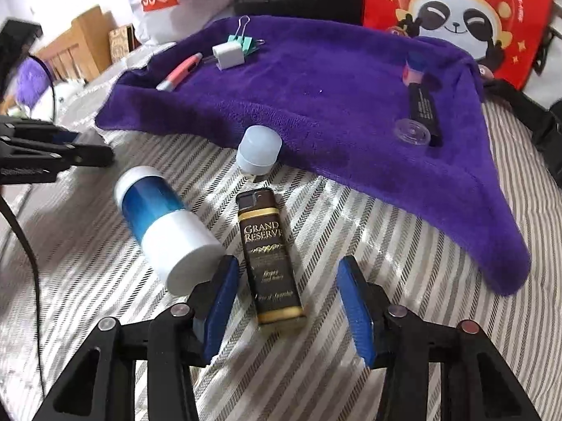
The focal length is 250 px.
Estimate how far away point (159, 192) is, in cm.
12.0
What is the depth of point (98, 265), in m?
0.130
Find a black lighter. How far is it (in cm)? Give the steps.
Location: (271, 277)
Opposite edges: (246, 265), (288, 255)
Span in pixels = √((288 − 246)² + (265 − 255)²) = 43 px
Real span ≈ 2.1 cm
Depth = focal length × real span ÷ span in pixels = 250 × 2.1 ÷ 43 = 12.2 cm
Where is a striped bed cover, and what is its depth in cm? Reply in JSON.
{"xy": [303, 392], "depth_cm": 8.9}
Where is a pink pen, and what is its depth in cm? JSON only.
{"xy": [188, 64], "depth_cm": 25.2}
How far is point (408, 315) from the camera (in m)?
0.072
